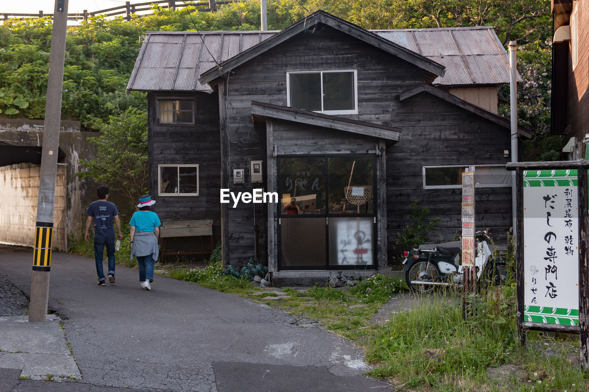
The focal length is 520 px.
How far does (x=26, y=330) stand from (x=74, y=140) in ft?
43.4

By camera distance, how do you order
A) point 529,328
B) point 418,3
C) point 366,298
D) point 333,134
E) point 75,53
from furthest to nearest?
point 75,53 → point 418,3 → point 333,134 → point 366,298 → point 529,328

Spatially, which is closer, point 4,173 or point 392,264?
point 392,264

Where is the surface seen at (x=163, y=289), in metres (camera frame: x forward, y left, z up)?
(10.23, 2.59, -1.84)

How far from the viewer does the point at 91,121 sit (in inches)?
822

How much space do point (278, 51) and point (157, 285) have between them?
20.7 feet

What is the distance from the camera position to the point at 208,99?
15492mm

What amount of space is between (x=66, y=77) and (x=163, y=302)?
20.2 m

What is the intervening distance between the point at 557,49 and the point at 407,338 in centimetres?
1341

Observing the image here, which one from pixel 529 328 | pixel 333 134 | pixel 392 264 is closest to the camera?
pixel 529 328

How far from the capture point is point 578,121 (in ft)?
44.5

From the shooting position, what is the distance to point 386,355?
5.58 m

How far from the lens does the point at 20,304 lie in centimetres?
822

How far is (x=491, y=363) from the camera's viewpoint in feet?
17.0

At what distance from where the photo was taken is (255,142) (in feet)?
41.8

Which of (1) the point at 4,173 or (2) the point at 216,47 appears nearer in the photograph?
(2) the point at 216,47

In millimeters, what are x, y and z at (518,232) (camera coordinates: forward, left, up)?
(5395, -2333, -383)

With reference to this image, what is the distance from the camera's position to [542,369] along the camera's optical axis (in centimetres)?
495

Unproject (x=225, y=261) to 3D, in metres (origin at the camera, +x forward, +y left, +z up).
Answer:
(12.63, 1.69, -1.59)

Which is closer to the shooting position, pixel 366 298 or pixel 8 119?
pixel 366 298

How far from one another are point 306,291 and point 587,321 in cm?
606

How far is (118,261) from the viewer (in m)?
15.0

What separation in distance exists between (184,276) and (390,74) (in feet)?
23.2
